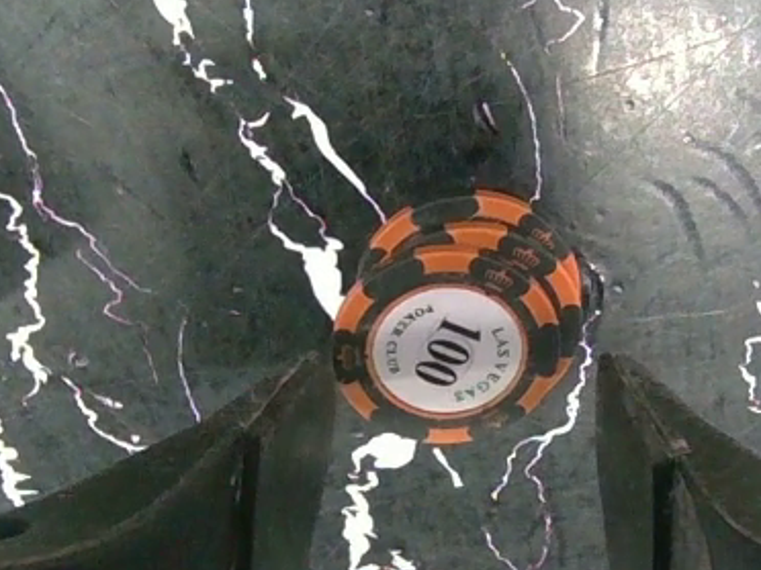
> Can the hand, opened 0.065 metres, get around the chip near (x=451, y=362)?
Yes
